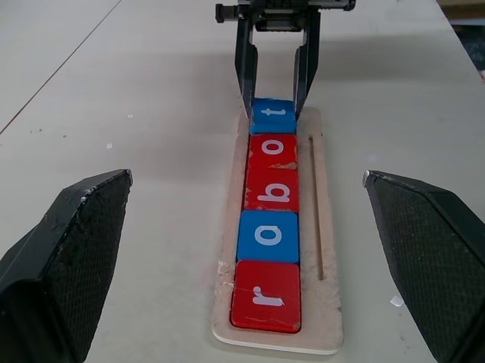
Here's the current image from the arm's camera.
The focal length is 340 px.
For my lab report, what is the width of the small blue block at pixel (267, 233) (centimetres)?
approx. 3.1 cm
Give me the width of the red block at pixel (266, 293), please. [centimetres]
approx. 3.1 cm
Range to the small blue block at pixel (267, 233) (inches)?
approx. 7.2 in
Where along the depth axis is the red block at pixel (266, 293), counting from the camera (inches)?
approx. 6.3 in
